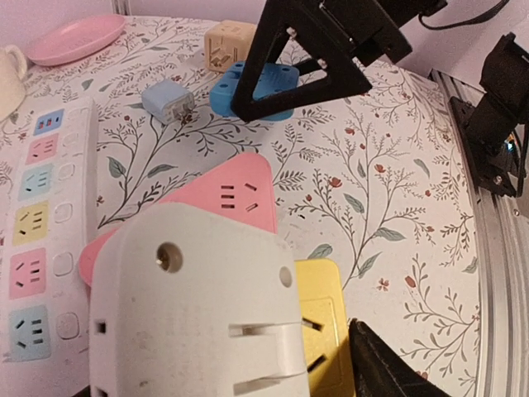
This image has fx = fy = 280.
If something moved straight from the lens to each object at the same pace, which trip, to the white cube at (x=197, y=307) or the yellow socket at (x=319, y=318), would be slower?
The yellow socket.

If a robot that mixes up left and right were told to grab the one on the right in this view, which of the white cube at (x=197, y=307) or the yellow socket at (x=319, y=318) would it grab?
The white cube.

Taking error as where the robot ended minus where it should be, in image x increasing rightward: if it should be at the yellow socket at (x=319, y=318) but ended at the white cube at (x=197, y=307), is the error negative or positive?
Negative.

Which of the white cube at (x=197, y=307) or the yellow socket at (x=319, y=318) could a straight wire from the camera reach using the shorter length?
The white cube.

